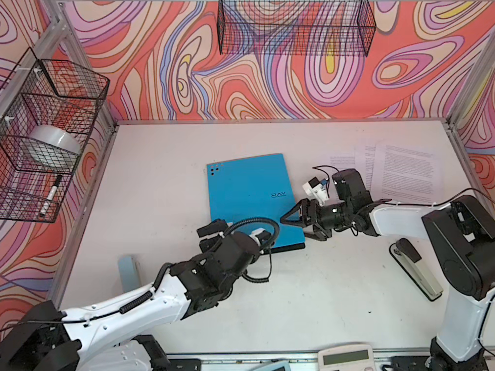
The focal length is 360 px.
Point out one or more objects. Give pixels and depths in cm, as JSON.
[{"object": "white tape roll", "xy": [61, 137], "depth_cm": 75.6}]
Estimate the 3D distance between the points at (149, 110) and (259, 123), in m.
0.384
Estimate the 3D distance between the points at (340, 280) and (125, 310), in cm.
56.1
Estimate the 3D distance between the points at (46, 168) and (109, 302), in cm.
41.1
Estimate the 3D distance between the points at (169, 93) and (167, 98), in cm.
2.2
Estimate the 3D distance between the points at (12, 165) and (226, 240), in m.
0.488
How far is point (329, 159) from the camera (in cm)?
113.9
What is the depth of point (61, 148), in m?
0.712
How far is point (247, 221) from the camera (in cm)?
63.8
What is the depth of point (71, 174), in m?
0.772
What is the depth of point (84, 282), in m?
0.882
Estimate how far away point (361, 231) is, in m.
0.754
